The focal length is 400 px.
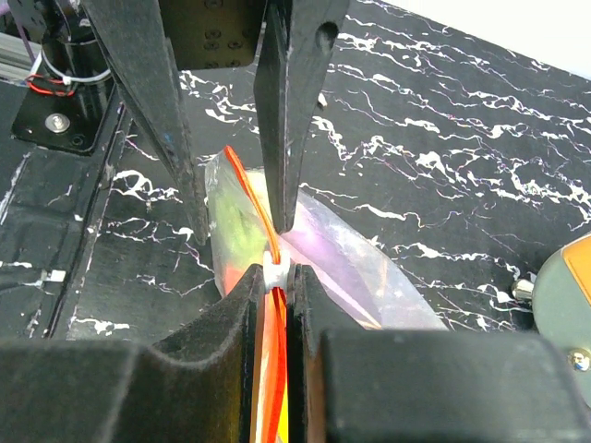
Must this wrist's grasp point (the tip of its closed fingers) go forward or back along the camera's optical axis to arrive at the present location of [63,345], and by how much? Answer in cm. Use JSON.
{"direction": "back", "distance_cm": 11.6}

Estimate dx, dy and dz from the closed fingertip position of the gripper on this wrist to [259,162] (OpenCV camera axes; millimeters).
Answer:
(-33, -81, 281)

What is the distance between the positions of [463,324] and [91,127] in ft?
1.426

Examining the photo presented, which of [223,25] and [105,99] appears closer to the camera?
[223,25]

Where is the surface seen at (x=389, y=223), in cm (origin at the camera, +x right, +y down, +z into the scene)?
(10.7, 0.3, 45.5)

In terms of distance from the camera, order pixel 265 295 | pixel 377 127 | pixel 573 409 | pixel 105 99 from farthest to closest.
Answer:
pixel 377 127
pixel 105 99
pixel 265 295
pixel 573 409

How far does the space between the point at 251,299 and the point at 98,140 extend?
34.6 cm

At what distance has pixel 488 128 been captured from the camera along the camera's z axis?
1.852ft

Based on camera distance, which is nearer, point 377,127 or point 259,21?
point 259,21

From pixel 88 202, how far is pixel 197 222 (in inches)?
10.07

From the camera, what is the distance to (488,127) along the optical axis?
0.563m

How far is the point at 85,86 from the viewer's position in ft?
1.282

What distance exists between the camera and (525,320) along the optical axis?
0.467 metres

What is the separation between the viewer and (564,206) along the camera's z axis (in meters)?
0.557

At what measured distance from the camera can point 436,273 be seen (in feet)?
1.478

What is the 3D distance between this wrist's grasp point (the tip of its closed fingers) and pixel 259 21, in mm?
95

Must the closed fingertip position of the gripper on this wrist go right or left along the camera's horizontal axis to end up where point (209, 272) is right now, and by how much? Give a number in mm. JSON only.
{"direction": "left", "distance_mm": 74}

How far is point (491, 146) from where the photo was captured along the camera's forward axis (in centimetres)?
55.2

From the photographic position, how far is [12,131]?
361 mm

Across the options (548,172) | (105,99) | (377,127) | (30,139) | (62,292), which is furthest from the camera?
(548,172)

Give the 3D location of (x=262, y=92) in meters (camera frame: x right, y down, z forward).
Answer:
(-0.013, -0.051, 0.158)

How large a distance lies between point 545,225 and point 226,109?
1.446 feet

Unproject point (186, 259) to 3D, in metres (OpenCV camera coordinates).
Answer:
(-0.100, 0.036, 0.372)

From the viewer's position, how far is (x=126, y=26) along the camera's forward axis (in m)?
0.110

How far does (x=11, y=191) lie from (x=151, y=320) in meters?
0.165

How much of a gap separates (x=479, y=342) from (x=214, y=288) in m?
0.353

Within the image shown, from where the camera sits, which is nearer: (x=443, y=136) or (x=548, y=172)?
(x=443, y=136)
